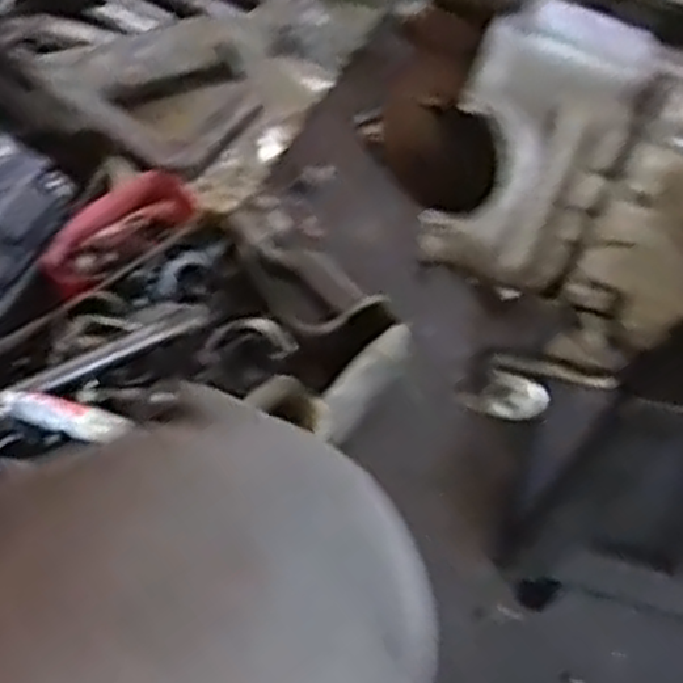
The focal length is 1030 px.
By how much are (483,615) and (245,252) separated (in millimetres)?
319

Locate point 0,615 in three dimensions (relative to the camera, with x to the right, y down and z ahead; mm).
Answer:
(-81, 65, 237)

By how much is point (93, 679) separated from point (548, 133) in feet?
0.788

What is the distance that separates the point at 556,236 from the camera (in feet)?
1.268

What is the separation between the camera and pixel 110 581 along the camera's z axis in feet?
0.772

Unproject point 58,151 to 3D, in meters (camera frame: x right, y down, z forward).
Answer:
(-0.227, -0.152, 0.820)

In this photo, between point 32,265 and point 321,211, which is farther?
point 321,211

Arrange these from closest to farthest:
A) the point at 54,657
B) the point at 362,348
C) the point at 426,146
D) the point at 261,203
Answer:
1. the point at 54,657
2. the point at 426,146
3. the point at 362,348
4. the point at 261,203

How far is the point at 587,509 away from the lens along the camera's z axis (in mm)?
735

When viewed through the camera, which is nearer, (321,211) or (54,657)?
(54,657)

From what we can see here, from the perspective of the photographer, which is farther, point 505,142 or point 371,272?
point 371,272

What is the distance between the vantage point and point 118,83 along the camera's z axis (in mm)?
861

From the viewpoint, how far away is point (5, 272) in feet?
2.379

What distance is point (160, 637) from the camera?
9.11 inches

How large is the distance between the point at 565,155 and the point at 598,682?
1.549 feet

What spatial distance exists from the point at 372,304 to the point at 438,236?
337mm

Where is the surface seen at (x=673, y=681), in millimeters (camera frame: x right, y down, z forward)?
(228, 234, 716)

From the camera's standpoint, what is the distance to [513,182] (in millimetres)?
379

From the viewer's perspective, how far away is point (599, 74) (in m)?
0.366

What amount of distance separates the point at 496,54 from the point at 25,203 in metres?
0.456

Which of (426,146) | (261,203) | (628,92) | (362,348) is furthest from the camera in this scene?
(261,203)

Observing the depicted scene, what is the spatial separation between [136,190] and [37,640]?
0.623 m

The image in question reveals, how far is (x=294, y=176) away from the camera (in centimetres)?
89.5
